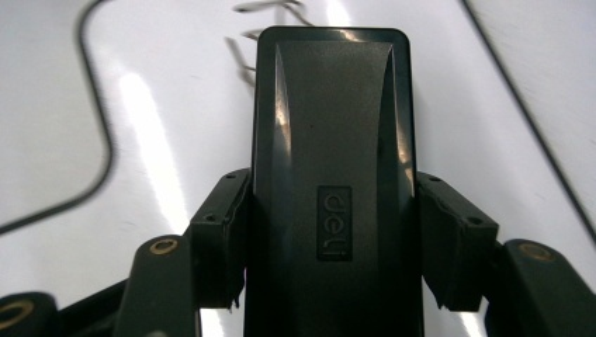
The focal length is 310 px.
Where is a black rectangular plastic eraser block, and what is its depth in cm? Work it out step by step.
Pixel: (333, 268)
Edge pixels: (253, 181), (413, 181)
Size in the image = 413 - 253 = 160 px
Actual size ≈ 4.1 cm
Distance = focal length × actual size / size in the image = 310 × 4.1 / 160 = 7.9 cm
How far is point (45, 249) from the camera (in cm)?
11.3
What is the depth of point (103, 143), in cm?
12.3
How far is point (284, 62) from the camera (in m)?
0.08
